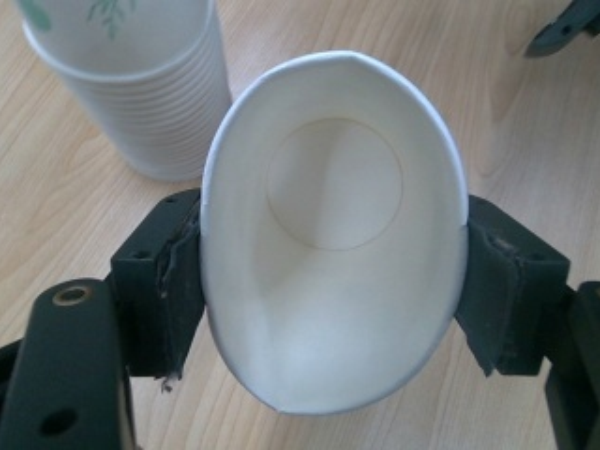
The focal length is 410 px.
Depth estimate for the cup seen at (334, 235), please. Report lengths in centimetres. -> approximately 15.3 centimetres
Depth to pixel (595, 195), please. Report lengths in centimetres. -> approximately 25.8 centimetres
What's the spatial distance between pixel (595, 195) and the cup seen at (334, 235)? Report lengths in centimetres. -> approximately 20.5 centimetres
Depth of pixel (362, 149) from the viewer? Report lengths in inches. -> approximately 5.4 inches
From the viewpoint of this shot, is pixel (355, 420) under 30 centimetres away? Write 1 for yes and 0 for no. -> 1
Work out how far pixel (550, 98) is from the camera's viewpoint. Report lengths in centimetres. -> approximately 27.5 centimetres
